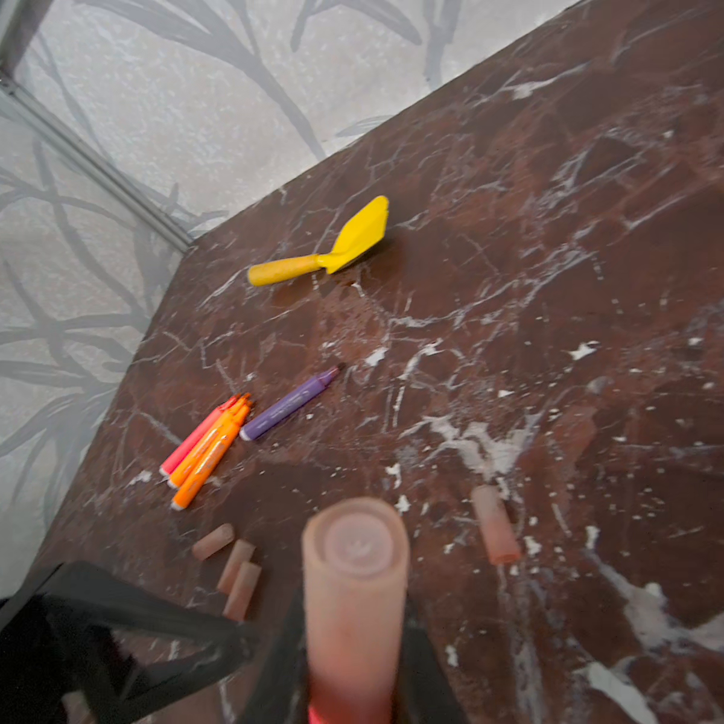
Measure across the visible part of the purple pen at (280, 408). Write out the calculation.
Physical span ≈ 12.0 cm
Edges: (241, 437), (342, 365)
Span in the image = sqrt((342 - 241)^2 + (437 - 365)^2) = 124 px
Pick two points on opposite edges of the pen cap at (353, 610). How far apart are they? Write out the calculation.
Physical span ≈ 1.4 cm
Edges: (305, 610), (403, 610)
Span in the image = 403 - 305 = 98 px
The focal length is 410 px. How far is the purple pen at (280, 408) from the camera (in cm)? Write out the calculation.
Distance from the camera = focal length * physical span / span in the image = 410 * 12.0 / 124 = 39.7 cm
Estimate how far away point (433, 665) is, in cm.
6.8
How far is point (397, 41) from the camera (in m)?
0.518
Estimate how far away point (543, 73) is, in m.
0.398
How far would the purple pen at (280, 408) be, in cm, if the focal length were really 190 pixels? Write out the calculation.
Distance from the camera = focal length * physical span / span in the image = 190 * 12.0 / 124 = 18.4 cm
